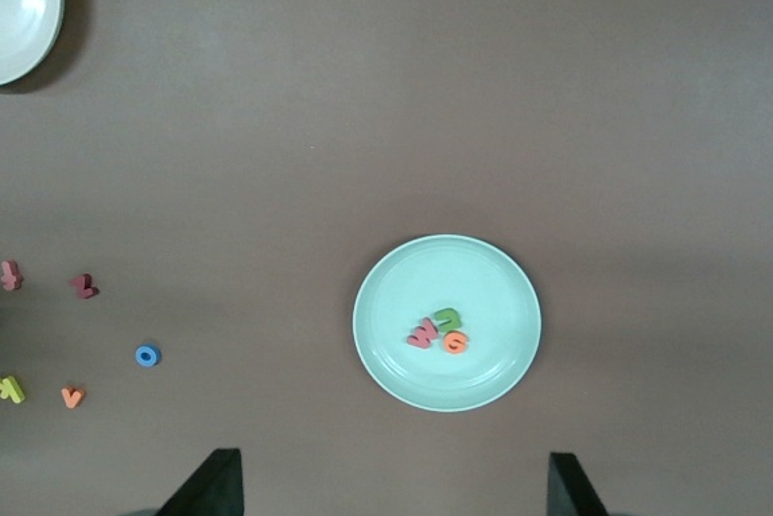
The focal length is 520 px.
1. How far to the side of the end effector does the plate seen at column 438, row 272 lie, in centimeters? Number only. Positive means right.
1.9
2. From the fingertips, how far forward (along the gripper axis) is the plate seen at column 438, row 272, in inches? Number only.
15.6
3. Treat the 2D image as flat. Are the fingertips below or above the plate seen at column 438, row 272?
below
